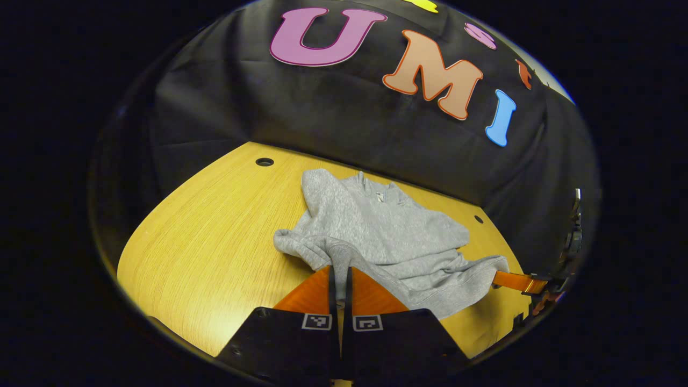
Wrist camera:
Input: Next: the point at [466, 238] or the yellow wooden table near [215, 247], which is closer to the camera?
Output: the yellow wooden table near [215, 247]
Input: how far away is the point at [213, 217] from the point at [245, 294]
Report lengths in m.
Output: 0.17 m
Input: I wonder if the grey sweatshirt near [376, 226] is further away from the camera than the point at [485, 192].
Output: no
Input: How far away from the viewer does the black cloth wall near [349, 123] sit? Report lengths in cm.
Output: 47 cm
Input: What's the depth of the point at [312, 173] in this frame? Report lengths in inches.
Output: 14 in
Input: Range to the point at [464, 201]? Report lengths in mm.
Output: 658 mm
